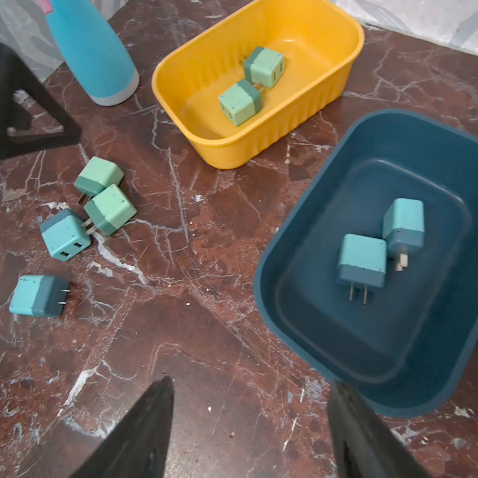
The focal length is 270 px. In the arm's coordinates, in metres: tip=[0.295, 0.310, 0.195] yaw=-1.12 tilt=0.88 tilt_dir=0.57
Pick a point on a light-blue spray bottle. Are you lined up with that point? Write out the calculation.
Light-blue spray bottle: at (97, 58)
Where the gripper would land if lowered vertically: (277, 374)
Error right in the picture ≈ -0.224 m
Error up in the picture ≈ 0.356 m
Picture right, in the arm's axes = (cos(yaw), sin(yaw)) = (cos(-1.12), sin(-1.12)) = (0.436, -0.900)
Picture up, in the arm's axes = (-sin(yaw), cos(yaw)) = (0.900, 0.436)
Move = error right × picture right + error up × picture up = -0.224 × (0.436, -0.900) + 0.356 × (0.900, 0.436) = (0.223, 0.357) m
Target = tip + move = (0.295, 0.310) + (0.223, 0.357) = (0.518, 0.667) m
Length of the move = √(0.223² + 0.357²) = 0.421 m
Lined up (within 0.02 m)? 0.421 ≥ 0.02, so no
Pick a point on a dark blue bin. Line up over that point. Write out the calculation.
Dark blue bin: at (396, 345)
Where the gripper would land if lowered vertically: (277, 374)
Error right in the picture ≈ 0.113 m
Error up in the picture ≈ 0.024 m
Picture right, in the arm's axes = (cos(yaw), sin(yaw)) = (cos(-1.12), sin(-1.12)) = (0.436, -0.900)
Picture up, in the arm's axes = (-sin(yaw), cos(yaw)) = (0.900, 0.436)
Move = error right × picture right + error up × picture up = 0.113 × (0.436, -0.900) + 0.024 × (0.900, 0.436) = (0.071, -0.091) m
Target = tip + move = (0.295, 0.310) + (0.071, -0.091) = (0.366, 0.219) m
Length of the move = √(0.071² + (-0.091)²) = 0.115 m
Already lined up (within 0.02 m)? 0.115 ≥ 0.02, so no
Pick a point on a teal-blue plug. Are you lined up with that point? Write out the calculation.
Teal-blue plug: at (401, 231)
Where the gripper would land if lowered vertically: (277, 374)
Error right in the picture ≈ 0.122 m
Error up in the picture ≈ 0.116 m
Picture right, in the arm's axes = (cos(yaw), sin(yaw)) = (cos(-1.12), sin(-1.12)) = (0.436, -0.900)
Picture up, in the arm's axes = (-sin(yaw), cos(yaw)) = (0.900, 0.436)
Move = error right × picture right + error up × picture up = 0.122 × (0.436, -0.900) + 0.116 × (0.900, 0.436) = (0.158, -0.059) m
Target = tip + move = (0.295, 0.310) + (0.158, -0.059) = (0.453, 0.251) m
Length of the move = √(0.158² + (-0.059)²) = 0.169 m
Lined up (within 0.02 m)? 0.169 ≥ 0.02, so no
